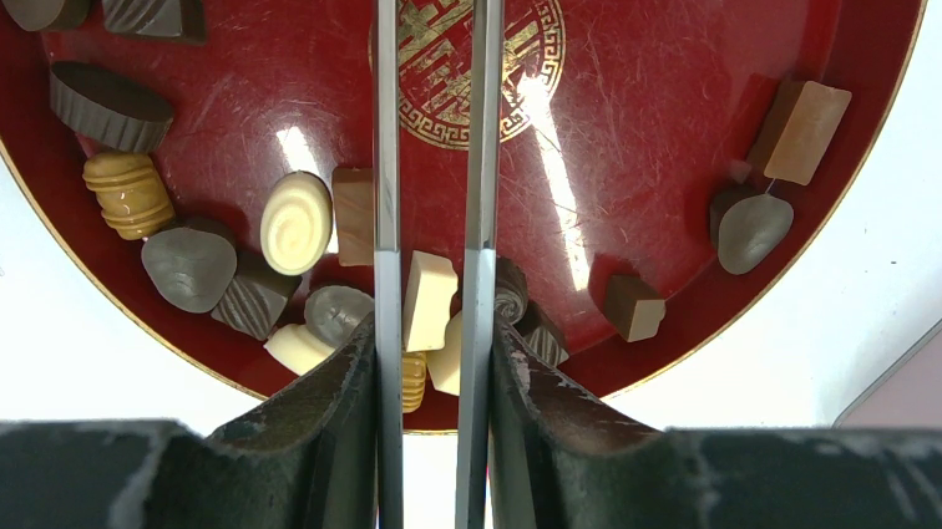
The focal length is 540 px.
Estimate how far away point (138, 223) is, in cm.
18.5
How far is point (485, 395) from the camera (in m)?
0.113
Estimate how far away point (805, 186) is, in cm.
20.9
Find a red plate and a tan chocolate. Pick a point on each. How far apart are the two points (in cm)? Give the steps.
Red plate: at (659, 37), depth ≈ 19.5 cm
Tan chocolate: at (805, 112), depth ≈ 19.6 cm
Gap across the image ≈ 6.0 cm
Depth gap = 19.6 - 19.5 = 0.1 cm
Total distance = √(gap across the image² + depth gap²) = √(6.0² + 0.1²) = 6.0 cm
